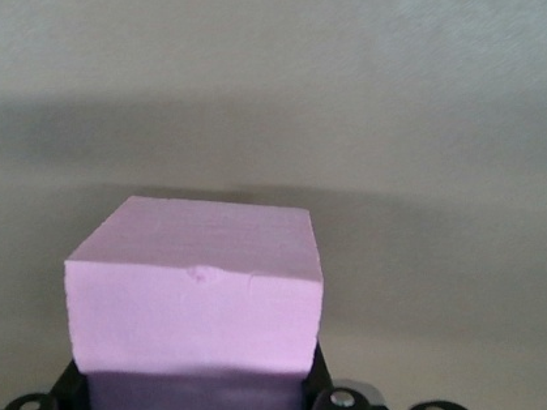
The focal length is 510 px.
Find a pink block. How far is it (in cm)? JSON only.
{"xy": [196, 295], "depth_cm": 11.6}
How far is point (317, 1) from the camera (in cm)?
21.1
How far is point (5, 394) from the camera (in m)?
0.258
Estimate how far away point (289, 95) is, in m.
0.219
